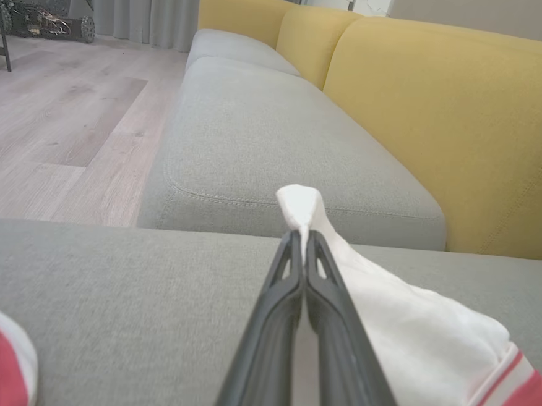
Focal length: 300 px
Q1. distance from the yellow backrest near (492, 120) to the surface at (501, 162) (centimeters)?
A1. 9.0 centimetres

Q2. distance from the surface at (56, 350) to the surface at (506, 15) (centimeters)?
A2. 126.8 centimetres

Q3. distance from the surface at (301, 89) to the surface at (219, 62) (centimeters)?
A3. 34.8 centimetres

